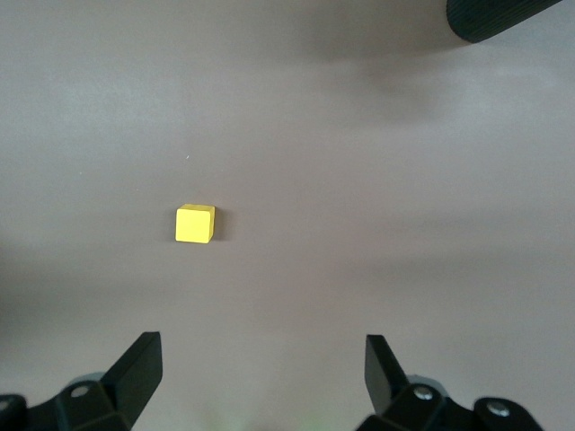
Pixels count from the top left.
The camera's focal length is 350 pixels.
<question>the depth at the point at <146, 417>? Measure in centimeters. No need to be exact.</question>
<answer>64 centimeters</answer>
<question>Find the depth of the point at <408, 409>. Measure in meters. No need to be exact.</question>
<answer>0.10 meters</answer>
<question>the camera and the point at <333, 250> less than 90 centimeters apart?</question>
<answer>yes</answer>
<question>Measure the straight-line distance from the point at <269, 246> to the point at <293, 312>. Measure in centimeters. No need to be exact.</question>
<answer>13 centimeters</answer>
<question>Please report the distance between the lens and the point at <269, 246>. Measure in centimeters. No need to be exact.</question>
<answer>58 centimeters</answer>
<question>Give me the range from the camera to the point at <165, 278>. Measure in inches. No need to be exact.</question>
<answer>23 inches</answer>
